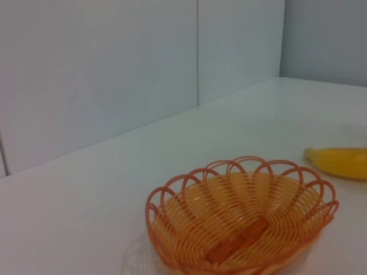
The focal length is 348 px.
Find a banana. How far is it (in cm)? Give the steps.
Position in the image: (341, 162)
Edges: (335, 148), (335, 175)
Apparent span = 175 - 148 = 27 px
True span: about 3.4 cm
Depth = focal length * true span / apparent span = 348 * 3.4 / 27 = 43.8 cm
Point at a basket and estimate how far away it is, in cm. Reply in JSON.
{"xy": [172, 191], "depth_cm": 30.6}
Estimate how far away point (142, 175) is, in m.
0.437
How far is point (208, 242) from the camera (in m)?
0.295
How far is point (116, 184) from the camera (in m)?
0.416
